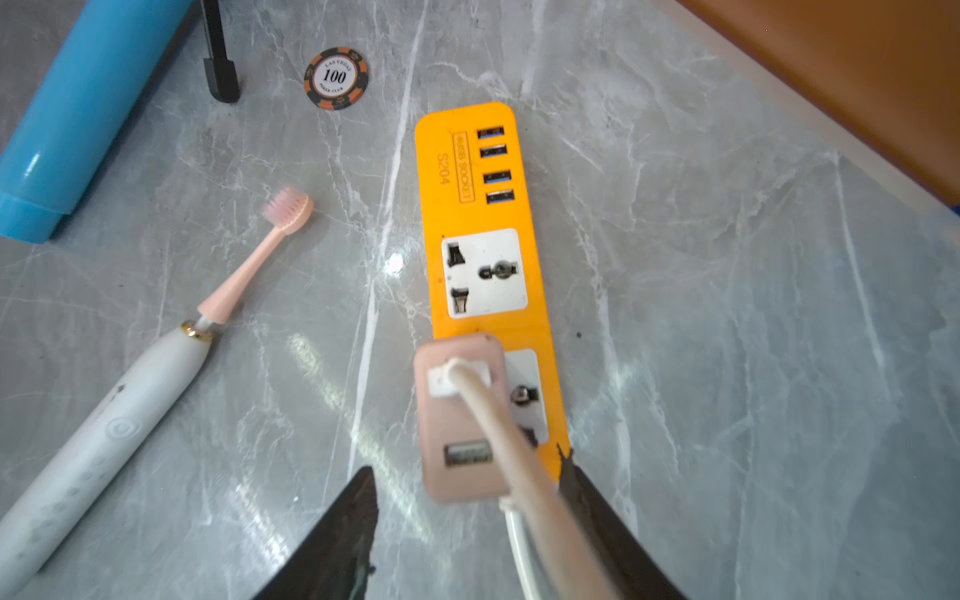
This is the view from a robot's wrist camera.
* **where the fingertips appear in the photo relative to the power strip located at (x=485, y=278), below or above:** Below
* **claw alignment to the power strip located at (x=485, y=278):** Right by 0 in; up by 1 in
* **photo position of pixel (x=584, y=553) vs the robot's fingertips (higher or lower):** Lower
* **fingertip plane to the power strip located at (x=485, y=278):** 3 in
